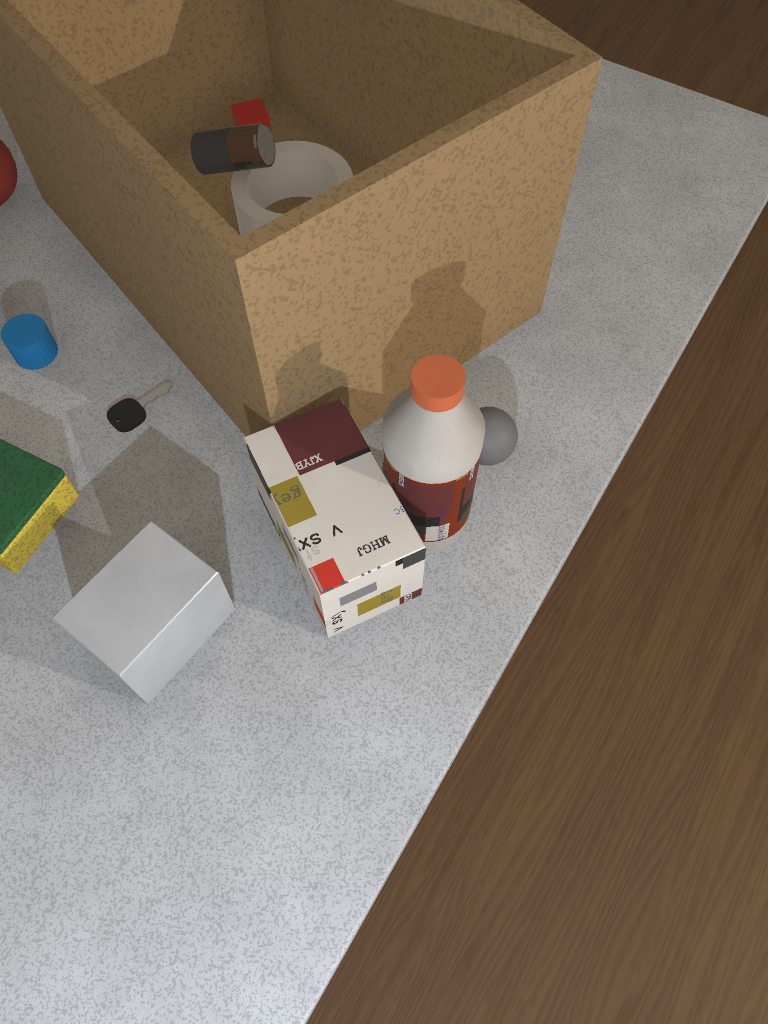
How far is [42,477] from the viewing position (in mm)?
559

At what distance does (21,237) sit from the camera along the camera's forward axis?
28.19 inches

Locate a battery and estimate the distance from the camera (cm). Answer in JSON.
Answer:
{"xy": [233, 149], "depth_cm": 65.1}

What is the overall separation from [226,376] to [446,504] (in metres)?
0.178

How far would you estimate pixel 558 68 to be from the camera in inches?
18.70

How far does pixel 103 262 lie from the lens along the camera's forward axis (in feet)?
2.230

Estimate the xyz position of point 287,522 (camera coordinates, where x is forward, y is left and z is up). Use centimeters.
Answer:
(49.6, 5.9, -0.6)

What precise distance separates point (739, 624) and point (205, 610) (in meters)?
0.961

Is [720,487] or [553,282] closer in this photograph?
[553,282]

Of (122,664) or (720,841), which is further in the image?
(720,841)

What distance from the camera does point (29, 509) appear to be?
548mm

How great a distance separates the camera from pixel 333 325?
498mm

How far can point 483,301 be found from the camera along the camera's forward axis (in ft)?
1.963

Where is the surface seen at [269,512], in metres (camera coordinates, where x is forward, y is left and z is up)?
(0.571, 0.080, 0.000)

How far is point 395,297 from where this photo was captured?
52.0 cm

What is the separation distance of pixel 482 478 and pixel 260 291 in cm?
23.6

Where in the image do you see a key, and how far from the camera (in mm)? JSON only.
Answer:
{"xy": [133, 410], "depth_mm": 625}

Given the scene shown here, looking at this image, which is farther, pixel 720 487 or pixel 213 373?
pixel 720 487

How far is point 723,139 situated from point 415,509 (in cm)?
53.1
